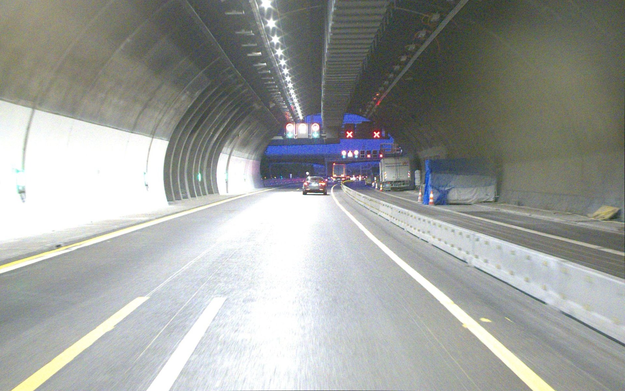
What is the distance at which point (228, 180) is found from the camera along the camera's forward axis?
261 ft

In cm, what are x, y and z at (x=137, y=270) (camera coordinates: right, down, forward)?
(-268, 123, 1733)

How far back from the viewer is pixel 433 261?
19505 millimetres

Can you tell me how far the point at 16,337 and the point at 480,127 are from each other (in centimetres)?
5691

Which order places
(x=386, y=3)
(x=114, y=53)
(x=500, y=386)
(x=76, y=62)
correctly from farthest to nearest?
1. (x=386, y=3)
2. (x=114, y=53)
3. (x=76, y=62)
4. (x=500, y=386)

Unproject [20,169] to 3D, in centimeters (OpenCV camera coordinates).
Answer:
(-658, -49, 2530)

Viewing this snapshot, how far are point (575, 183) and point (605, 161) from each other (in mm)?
4366

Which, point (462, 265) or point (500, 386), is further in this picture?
point (462, 265)

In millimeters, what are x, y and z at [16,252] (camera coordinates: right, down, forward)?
(-5352, 1104, 20306)

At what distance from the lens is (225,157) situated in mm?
79265

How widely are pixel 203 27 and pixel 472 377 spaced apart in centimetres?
2971

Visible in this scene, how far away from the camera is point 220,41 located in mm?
41012

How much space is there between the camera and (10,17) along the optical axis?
20.6 meters

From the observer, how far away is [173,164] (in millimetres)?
51333

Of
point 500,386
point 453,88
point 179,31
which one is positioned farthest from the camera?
point 453,88

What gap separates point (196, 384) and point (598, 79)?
98.5 ft

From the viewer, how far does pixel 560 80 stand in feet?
133

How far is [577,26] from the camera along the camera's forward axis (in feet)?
110

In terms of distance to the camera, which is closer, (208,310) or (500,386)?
(500,386)

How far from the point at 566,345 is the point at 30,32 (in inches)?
598

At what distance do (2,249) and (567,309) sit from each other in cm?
1253

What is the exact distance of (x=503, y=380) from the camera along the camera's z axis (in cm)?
832

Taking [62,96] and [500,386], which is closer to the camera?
[500,386]
